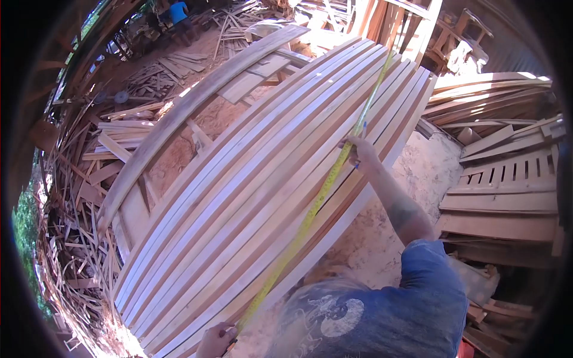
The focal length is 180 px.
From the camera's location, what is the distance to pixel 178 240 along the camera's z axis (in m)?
0.545

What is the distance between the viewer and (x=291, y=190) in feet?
1.791

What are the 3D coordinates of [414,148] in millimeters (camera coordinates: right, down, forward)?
(1214, -358, 1500)

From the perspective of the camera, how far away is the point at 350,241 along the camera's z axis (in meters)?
1.345

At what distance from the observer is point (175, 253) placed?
0.533m

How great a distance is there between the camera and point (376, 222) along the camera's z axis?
4.275ft

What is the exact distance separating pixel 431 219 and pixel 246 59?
194.0 centimetres

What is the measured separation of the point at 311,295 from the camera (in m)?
0.375

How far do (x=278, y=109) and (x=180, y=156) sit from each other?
5.297 feet

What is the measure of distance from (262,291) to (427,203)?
1600 mm

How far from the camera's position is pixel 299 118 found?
2.063ft

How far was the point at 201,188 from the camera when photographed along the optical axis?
1.942 feet

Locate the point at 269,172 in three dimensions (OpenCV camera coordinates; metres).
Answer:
(-0.071, -0.039, 0.578)

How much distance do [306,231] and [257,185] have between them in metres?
0.209

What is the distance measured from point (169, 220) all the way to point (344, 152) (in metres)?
0.658

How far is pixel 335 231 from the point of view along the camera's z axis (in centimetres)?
49.5

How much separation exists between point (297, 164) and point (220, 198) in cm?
27.3

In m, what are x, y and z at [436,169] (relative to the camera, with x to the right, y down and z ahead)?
(1.436, -0.154, 1.402)
